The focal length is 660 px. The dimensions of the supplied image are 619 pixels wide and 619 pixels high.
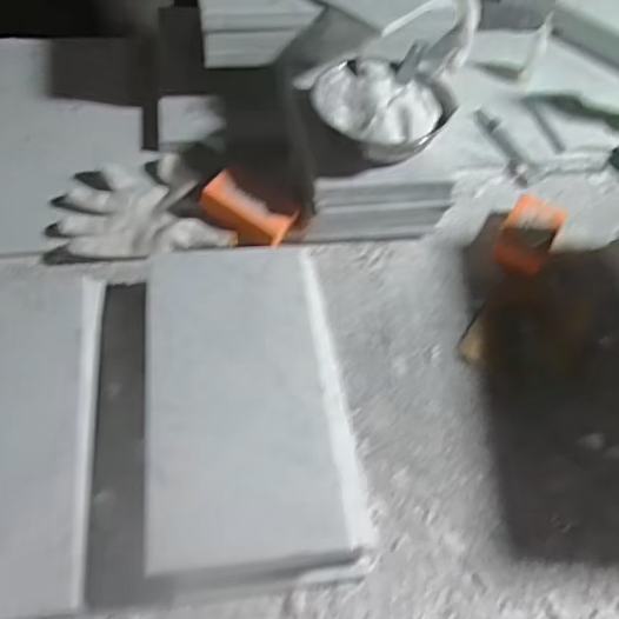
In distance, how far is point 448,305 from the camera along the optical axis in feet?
2.31

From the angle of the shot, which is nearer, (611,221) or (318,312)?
(318,312)

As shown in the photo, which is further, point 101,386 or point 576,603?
point 101,386

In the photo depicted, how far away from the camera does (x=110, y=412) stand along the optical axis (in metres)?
0.59

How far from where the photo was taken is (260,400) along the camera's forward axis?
1.829 ft

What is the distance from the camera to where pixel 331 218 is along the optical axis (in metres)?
0.70

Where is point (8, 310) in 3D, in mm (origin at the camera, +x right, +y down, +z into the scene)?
(-275, 1, 602)

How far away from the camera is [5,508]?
50.5cm

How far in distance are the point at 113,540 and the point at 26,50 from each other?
2.301 feet

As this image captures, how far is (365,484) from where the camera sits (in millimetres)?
561

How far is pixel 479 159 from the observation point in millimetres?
858

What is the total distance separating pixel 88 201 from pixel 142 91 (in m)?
0.23

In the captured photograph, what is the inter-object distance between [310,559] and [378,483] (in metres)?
0.09

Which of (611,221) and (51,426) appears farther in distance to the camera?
(611,221)

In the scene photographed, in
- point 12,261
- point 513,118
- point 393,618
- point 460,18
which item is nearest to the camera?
point 393,618

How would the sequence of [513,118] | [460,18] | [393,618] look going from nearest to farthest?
1. [393,618]
2. [460,18]
3. [513,118]

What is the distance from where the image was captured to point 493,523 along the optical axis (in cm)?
56.3

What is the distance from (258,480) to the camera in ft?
1.75

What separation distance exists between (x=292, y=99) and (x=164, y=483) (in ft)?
1.61

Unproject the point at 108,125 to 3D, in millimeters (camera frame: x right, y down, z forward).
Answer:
(-250, -230, 821)

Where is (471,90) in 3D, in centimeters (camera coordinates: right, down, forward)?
(24.3, -33.0, 99.0)

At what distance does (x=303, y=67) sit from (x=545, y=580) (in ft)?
2.01

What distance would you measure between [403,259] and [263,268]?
0.18m
